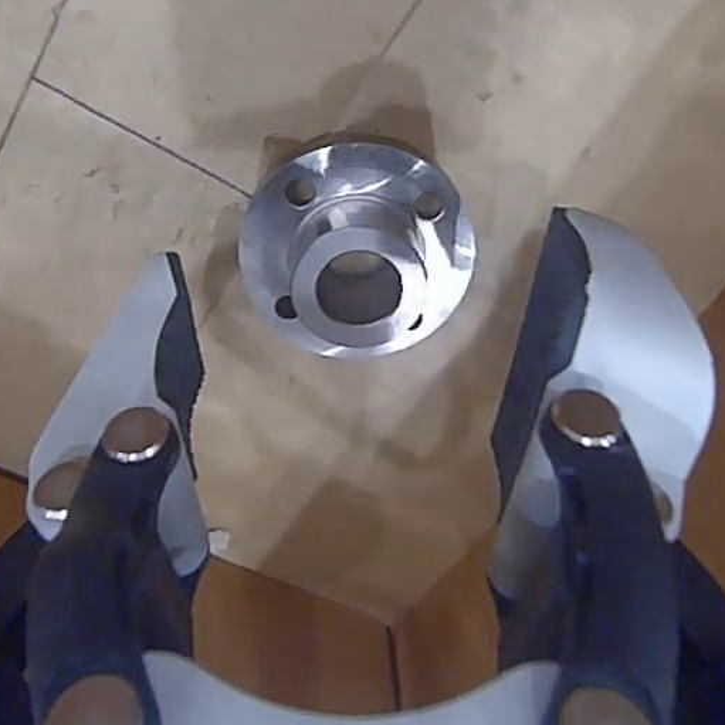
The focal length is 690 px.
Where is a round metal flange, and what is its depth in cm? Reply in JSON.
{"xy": [336, 178], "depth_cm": 14.9}
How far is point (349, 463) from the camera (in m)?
0.196
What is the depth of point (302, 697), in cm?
18.8
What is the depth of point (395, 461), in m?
0.197
